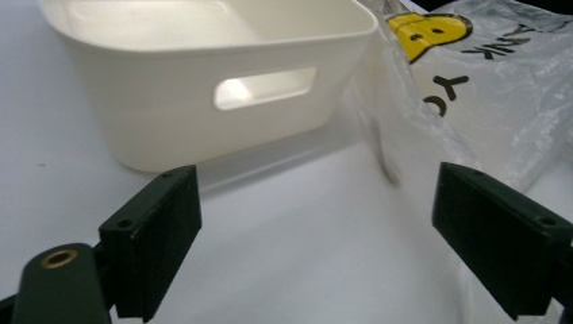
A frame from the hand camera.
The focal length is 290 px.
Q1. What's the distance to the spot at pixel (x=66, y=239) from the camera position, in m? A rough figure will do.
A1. around 0.16 m

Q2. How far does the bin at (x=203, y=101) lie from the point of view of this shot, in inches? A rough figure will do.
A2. around 6 in

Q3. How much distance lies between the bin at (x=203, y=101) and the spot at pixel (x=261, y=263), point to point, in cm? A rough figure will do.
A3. around 10 cm

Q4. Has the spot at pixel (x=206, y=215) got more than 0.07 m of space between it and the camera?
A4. yes

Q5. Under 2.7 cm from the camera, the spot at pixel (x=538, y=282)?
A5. no

